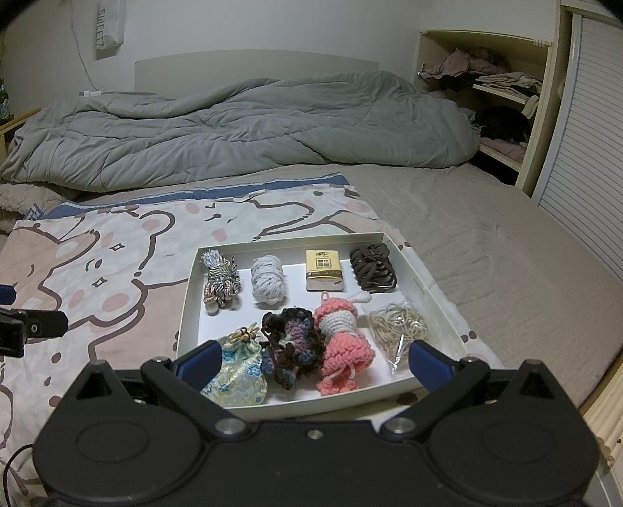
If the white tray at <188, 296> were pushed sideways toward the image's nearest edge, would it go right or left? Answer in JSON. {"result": "left"}
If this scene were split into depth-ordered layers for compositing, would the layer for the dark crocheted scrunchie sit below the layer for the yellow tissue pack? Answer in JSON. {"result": "no"}
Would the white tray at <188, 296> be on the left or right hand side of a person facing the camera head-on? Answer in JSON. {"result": "right"}
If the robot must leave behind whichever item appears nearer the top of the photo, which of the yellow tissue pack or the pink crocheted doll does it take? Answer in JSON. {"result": "the pink crocheted doll"}
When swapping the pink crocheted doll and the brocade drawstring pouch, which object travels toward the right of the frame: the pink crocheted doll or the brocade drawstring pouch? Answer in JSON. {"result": "the brocade drawstring pouch"}
